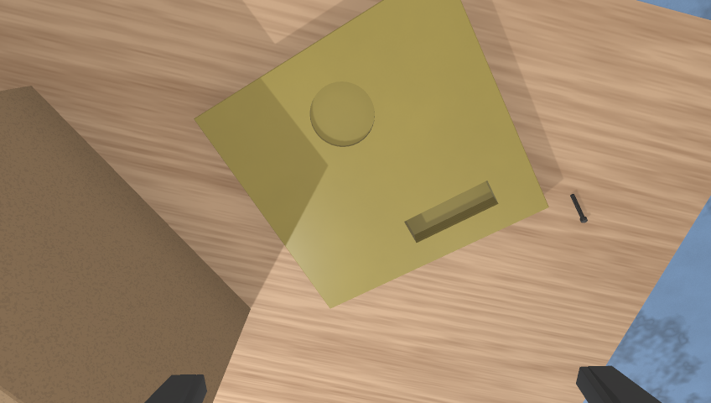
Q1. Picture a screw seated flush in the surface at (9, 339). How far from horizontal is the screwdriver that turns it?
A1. about 0 deg

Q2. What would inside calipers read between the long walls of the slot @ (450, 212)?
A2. about 19 millimetres

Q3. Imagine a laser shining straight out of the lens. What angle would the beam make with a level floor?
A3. about 67 deg

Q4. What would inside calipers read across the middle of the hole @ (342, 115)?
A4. about 40 millimetres

